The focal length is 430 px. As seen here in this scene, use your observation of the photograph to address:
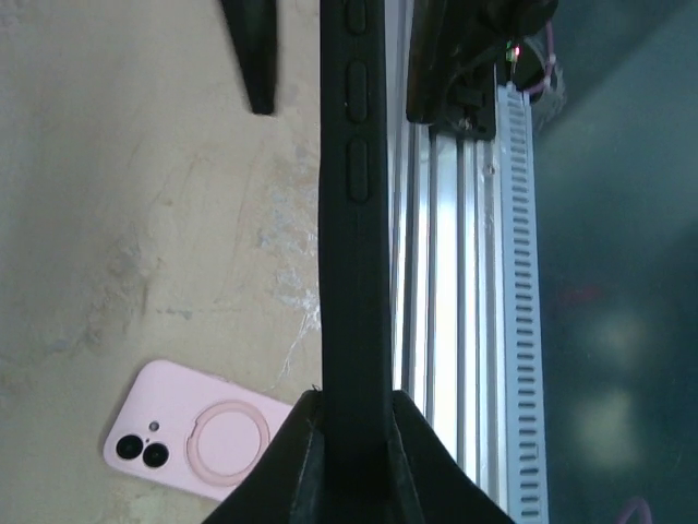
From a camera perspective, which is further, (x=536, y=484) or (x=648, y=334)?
(x=648, y=334)

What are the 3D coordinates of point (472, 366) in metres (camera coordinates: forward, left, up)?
(0.378, -0.109, -0.091)

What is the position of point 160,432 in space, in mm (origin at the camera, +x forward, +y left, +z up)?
(289, 130, -116)

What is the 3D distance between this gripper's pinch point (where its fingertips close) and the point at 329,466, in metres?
0.025

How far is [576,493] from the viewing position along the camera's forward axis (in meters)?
0.377

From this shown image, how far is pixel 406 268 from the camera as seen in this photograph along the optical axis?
382 millimetres

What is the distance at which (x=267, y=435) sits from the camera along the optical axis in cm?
30.9

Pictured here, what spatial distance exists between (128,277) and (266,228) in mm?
110

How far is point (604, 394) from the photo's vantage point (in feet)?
1.336

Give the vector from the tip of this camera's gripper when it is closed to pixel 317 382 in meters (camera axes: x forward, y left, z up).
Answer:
(0.241, 0.027, -0.060)

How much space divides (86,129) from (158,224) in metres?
0.094

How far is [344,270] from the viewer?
0.242 ft

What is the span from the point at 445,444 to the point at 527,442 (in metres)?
0.079

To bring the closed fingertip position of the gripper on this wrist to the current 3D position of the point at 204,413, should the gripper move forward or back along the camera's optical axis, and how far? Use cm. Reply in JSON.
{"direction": "forward", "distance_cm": 20.5}

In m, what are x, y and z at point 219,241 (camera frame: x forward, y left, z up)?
(0.339, 0.104, 0.017)

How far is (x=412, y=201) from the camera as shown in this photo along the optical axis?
0.397m

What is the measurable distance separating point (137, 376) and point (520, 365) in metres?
0.321

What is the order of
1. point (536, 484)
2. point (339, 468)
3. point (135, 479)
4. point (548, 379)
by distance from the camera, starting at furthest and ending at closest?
point (548, 379), point (536, 484), point (135, 479), point (339, 468)

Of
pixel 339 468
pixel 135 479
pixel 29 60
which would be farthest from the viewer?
pixel 29 60

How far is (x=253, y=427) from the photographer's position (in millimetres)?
308

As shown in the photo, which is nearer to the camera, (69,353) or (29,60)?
(69,353)

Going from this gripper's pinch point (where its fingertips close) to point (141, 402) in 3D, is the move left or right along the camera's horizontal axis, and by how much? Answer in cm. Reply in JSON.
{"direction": "left", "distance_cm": 14.5}

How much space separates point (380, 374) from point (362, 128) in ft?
0.143

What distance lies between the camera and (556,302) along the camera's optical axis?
1.362 feet

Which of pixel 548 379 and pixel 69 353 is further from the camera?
pixel 548 379

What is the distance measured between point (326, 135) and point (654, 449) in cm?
49.0

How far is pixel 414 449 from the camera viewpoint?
0.065 m
